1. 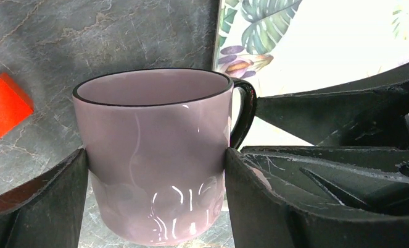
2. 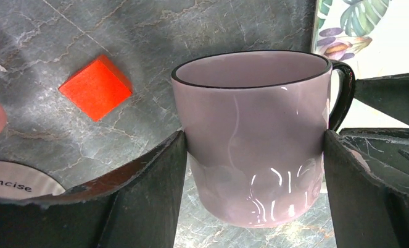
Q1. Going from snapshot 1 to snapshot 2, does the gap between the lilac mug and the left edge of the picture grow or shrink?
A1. grow

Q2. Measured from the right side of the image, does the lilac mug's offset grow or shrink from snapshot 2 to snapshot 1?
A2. grow

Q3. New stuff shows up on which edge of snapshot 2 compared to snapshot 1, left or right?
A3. left

